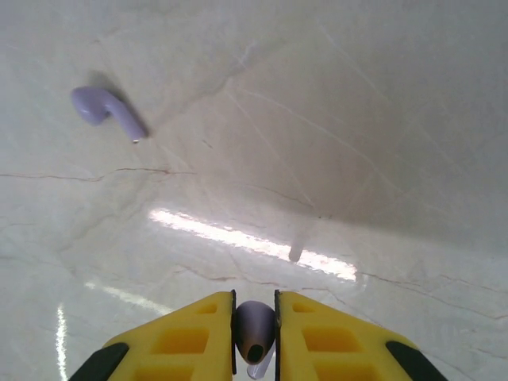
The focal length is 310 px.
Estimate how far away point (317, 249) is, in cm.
12.3
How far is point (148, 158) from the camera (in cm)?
13.3
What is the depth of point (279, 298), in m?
0.08
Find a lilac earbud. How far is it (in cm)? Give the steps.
Location: (94, 103)
Edges: (73, 90), (143, 137)
Apparent size = sqrt((143 - 73)^2 + (137 - 90)^2) = 84 px
Actual size: about 3.2 cm
Distance from the camera = focal length * actual size / apparent size = 310 * 3.2 / 84 = 11.8 cm
